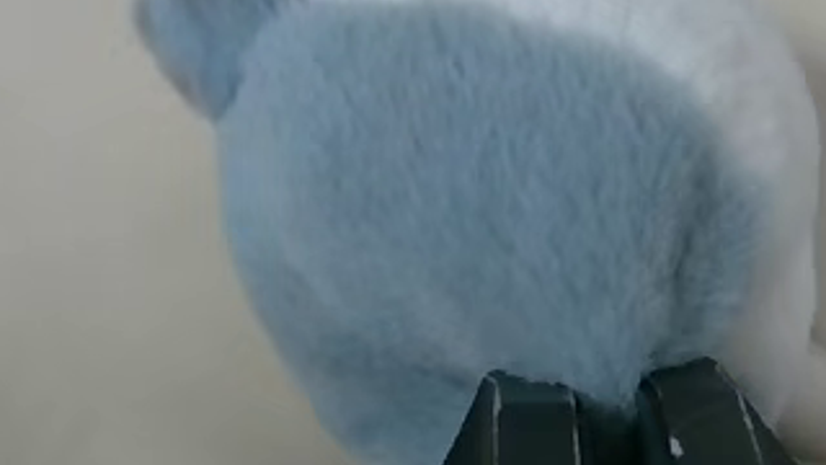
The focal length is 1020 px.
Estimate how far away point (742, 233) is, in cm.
8.7
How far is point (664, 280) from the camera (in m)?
0.09
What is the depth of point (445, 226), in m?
0.09
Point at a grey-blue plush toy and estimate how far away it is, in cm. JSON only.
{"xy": [517, 133], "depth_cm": 8.8}
